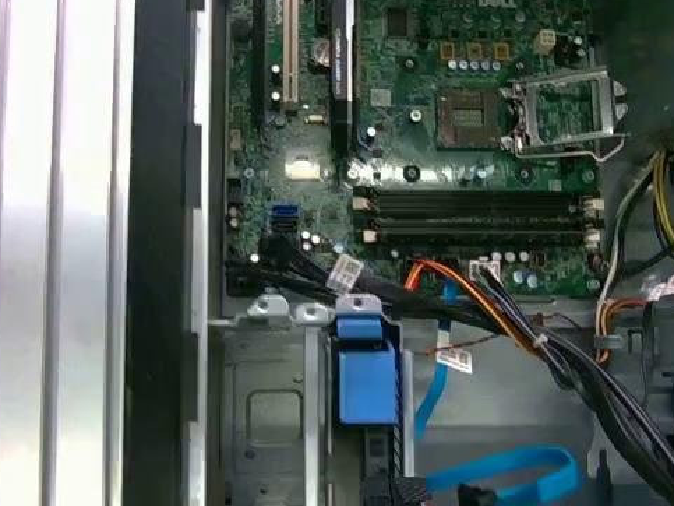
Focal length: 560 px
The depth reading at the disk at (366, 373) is 20.7 cm.
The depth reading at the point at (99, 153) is 38.4 cm.
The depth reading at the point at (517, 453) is 23.4 cm.
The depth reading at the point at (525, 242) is 35.4 cm.
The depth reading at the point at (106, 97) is 39.0 cm.
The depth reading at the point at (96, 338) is 36.2 cm.
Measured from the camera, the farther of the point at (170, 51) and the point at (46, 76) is the point at (46, 76).
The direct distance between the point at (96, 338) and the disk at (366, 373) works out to 22.9 cm.
